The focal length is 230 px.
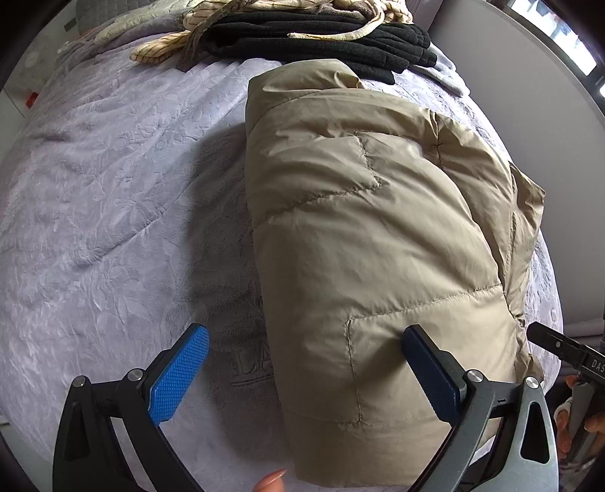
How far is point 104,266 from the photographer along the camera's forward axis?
8.08 inches

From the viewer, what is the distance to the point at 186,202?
23.0 centimetres

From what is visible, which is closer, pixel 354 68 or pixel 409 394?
pixel 409 394

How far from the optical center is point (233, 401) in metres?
0.194

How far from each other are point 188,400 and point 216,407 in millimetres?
32

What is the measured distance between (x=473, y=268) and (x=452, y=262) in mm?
20

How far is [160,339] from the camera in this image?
0.204m

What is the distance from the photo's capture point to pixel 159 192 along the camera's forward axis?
0.711 ft

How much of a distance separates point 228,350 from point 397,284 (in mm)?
170

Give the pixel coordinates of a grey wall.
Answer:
(529, 76)

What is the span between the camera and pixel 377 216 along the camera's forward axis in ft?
0.419

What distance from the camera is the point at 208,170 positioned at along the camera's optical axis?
9.35 inches

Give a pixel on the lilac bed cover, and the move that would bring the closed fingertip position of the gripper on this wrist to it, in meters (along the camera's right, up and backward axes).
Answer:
(113, 189), offset (-0.238, 0.121, -0.077)

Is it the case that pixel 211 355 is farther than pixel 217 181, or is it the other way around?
pixel 217 181

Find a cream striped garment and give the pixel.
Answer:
(265, 4)

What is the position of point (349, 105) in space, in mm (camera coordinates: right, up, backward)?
(35, 122, -155)

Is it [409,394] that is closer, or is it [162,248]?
[409,394]

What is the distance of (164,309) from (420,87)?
1.861 feet

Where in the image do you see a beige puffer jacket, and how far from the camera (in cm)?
(378, 246), 12.4 cm

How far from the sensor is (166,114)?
0.263 m

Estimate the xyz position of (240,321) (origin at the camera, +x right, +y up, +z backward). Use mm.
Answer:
(-63, -60, -215)
